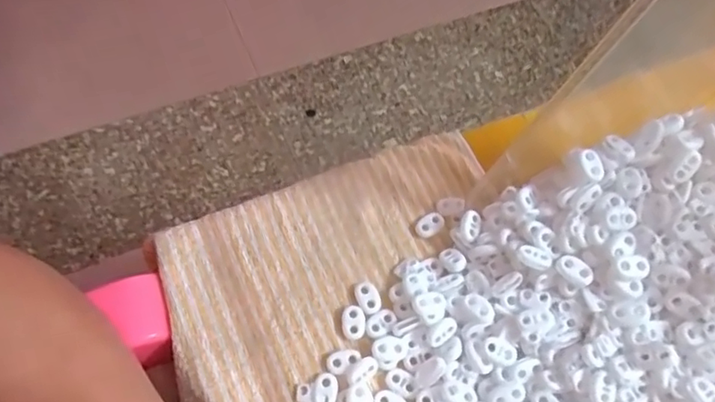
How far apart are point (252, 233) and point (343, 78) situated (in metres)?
0.754

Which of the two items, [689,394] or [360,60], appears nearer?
[689,394]

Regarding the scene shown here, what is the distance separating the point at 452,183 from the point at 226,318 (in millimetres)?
192

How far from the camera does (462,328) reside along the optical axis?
1.218 ft

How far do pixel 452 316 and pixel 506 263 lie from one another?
2.00 inches

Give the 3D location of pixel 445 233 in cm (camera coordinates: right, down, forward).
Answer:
(6.4, 2.4, 41.5)

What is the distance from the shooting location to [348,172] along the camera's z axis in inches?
17.13

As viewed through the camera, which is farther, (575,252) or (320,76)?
(320,76)

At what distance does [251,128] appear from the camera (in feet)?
3.375

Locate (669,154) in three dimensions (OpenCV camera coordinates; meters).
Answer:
(0.198, -0.030, 0.364)

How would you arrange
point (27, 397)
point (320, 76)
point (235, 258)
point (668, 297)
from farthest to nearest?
point (320, 76) > point (235, 258) > point (668, 297) > point (27, 397)

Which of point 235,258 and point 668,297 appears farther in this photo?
point 235,258

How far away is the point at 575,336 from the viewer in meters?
0.350

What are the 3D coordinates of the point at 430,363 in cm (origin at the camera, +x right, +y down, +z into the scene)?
(4.6, 10.2, 36.3)

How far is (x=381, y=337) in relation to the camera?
0.373 metres

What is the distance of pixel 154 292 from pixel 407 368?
18.1cm

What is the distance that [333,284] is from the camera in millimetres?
395

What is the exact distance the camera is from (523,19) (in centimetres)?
121.7

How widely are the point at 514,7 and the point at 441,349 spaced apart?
1.045m

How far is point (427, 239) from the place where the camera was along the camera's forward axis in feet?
1.362

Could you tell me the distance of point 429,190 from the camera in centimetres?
43.6

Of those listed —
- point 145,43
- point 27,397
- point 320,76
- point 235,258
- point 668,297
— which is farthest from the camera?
point 145,43

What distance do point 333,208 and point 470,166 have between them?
4.44 inches
